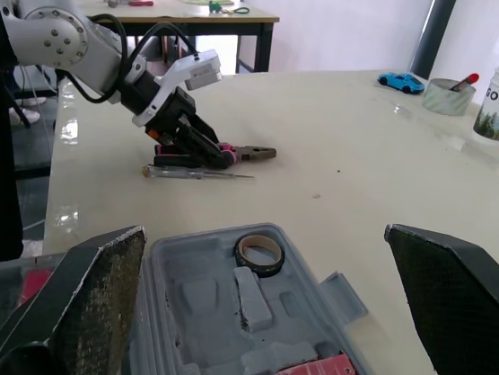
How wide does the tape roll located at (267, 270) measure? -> 0.042 m
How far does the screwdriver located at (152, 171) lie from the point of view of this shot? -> 0.413 m
